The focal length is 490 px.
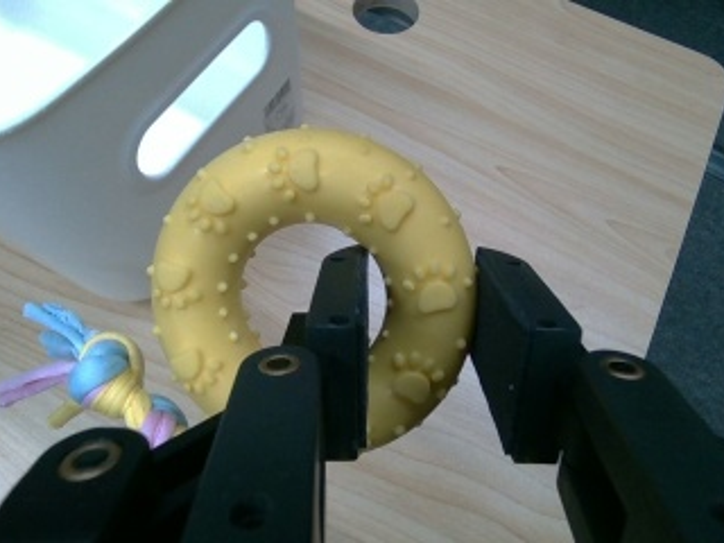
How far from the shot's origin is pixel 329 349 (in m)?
0.076

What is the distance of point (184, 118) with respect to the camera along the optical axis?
318mm

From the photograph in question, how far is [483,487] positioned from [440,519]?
0.084 feet

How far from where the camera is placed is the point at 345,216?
9.5 centimetres

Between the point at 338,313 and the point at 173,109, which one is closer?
the point at 338,313

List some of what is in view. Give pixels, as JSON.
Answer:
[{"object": "small rope knot", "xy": [100, 374]}, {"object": "yellow ring toy", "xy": [311, 265]}]

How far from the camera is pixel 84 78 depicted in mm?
145

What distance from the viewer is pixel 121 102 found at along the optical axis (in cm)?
16.2

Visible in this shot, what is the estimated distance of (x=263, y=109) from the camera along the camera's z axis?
0.811ft

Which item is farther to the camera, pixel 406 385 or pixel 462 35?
pixel 462 35

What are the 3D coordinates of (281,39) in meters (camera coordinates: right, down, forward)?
(-0.037, -0.107, 0.228)

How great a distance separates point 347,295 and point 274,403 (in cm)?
2.7

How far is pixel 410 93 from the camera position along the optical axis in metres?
0.334

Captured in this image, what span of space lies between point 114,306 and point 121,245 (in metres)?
0.075

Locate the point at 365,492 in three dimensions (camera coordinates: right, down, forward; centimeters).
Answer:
(0.2, 10.6, 23.7)

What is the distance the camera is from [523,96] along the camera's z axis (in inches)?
13.20

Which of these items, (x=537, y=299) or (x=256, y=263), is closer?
(x=537, y=299)

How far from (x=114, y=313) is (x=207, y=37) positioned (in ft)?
0.526
